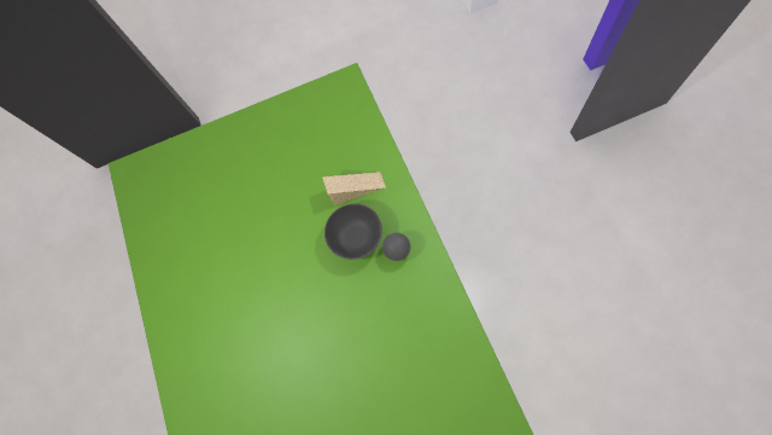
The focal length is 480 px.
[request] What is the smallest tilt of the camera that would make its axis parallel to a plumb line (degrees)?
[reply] 20
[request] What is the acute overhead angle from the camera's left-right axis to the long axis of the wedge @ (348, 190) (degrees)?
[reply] 18
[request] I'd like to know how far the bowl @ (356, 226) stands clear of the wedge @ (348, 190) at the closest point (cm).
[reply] 3.0
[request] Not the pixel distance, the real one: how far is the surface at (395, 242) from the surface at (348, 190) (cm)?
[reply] 17.9
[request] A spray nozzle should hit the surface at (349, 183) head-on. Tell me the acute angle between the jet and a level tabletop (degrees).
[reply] 60
